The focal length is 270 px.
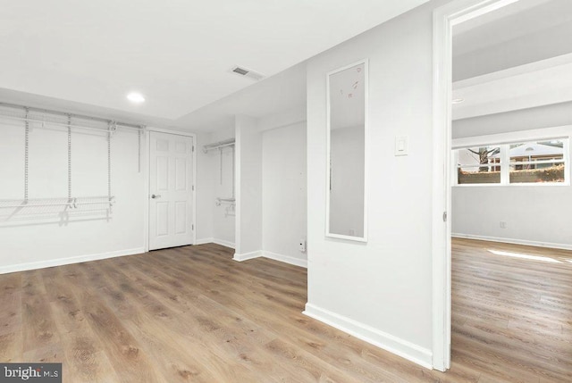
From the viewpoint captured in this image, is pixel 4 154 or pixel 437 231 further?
pixel 4 154

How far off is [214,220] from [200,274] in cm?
225

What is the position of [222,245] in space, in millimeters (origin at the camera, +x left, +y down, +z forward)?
(1305, 1095, 5418)

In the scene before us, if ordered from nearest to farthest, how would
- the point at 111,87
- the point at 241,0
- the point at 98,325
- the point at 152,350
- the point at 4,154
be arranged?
1. the point at 241,0
2. the point at 152,350
3. the point at 98,325
4. the point at 111,87
5. the point at 4,154

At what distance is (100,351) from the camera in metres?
1.82

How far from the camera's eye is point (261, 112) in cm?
418

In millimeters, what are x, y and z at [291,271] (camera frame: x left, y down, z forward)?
(-80, 1107, 3650)

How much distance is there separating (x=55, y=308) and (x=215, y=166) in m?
3.64

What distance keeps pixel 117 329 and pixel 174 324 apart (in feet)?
1.40

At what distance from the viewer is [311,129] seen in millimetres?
2359

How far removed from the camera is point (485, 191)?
227 inches

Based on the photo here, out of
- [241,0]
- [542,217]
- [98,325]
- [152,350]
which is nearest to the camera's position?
[241,0]

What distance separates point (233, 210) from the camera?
5.20 metres

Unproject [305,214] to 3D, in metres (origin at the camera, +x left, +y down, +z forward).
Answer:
(-0.28, 0.34, 3.92)

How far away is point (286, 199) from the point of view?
4176 mm

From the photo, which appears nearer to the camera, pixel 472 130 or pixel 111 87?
pixel 111 87

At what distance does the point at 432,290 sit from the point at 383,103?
129 cm

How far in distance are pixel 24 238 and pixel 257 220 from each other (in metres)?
3.26

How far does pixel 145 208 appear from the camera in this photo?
480cm

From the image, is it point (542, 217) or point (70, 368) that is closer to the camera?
point (70, 368)

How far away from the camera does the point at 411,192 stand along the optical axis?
1.76m

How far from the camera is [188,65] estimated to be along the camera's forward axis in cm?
227

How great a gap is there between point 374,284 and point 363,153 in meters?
0.97
